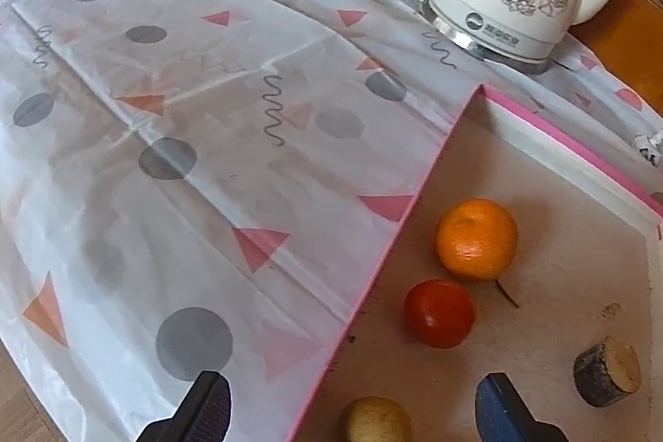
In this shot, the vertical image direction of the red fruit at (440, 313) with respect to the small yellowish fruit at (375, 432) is up.
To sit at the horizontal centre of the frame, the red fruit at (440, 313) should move left.
